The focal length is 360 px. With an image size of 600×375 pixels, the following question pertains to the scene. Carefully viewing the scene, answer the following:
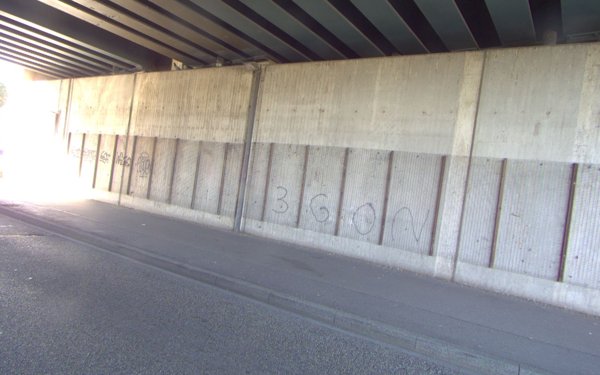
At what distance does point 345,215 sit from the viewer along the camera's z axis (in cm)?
839

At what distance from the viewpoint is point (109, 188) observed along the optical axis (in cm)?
1277

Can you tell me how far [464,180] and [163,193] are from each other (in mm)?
8700

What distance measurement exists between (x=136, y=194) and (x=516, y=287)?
11.1 meters

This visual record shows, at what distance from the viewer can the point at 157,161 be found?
11680 millimetres

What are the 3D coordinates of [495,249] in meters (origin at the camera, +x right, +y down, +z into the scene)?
(3.66, 1.13, 6.86)

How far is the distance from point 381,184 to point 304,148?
7.06 feet

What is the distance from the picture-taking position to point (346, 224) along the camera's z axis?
329 inches

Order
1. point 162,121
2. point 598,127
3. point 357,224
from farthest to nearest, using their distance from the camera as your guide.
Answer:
point 162,121
point 357,224
point 598,127

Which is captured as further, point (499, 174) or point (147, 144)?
point (147, 144)

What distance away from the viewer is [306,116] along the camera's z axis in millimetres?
9087

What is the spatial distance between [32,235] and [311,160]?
20.5 ft

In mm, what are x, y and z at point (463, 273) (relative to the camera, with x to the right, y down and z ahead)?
(3190, 1623, 7137)

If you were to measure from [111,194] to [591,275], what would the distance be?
44.2ft

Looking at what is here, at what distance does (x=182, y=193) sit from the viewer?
11002 mm

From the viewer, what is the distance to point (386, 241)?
7.91 metres

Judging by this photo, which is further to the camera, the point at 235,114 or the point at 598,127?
the point at 235,114

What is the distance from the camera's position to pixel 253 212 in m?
9.67

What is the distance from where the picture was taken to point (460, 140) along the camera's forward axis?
7.40 metres

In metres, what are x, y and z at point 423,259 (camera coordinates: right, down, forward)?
(2.55, 1.43, 7.48)

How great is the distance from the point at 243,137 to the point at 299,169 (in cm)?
203

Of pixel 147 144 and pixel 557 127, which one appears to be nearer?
pixel 557 127

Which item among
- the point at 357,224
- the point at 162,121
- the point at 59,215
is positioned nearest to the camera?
the point at 357,224
